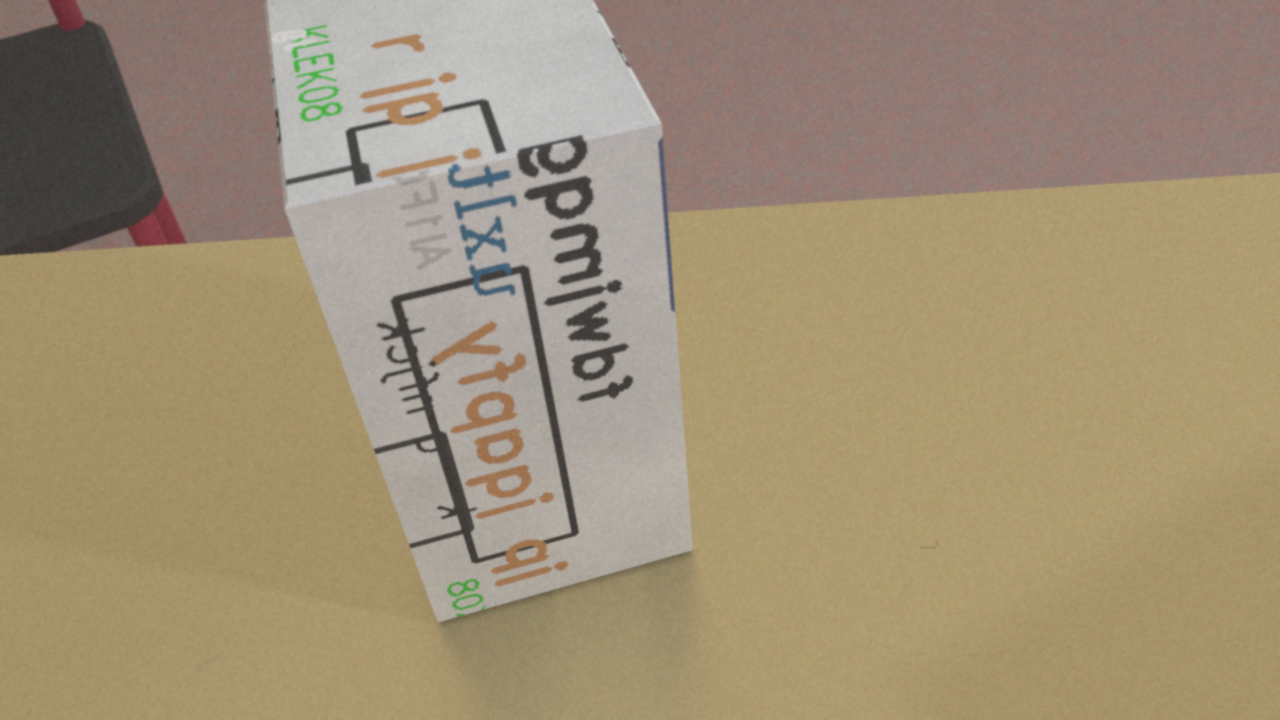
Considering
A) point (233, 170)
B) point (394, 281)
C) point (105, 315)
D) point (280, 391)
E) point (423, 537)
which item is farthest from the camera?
point (233, 170)

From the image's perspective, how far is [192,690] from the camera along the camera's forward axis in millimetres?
261

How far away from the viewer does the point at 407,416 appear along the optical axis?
0.220m

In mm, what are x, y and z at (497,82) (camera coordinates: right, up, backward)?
(-26, 50, -203)

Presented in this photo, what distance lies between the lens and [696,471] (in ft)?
0.970

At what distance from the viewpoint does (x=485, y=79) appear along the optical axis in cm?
20.4

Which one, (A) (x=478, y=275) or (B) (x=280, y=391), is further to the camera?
(B) (x=280, y=391)

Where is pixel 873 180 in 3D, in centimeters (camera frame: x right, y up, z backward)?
(35.9, 27.6, -174.1)

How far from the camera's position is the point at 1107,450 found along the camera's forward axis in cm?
29.0

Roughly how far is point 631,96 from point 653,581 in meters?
0.125

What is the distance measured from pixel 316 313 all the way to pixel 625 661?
159mm

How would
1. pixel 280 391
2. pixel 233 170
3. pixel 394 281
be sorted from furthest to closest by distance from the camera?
pixel 233 170, pixel 280 391, pixel 394 281

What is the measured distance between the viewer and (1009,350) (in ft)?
1.043

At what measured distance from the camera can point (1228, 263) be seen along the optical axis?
0.336 meters

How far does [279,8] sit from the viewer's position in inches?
9.05

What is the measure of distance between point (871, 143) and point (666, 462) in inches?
64.66

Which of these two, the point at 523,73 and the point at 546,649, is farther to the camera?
the point at 546,649

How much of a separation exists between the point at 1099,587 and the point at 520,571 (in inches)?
5.28

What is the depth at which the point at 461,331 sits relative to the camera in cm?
21.0

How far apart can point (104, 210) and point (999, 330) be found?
945mm

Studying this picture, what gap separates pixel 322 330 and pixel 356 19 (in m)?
0.141

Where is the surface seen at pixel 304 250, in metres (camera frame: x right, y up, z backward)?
(-0.056, 0.018, -0.188)
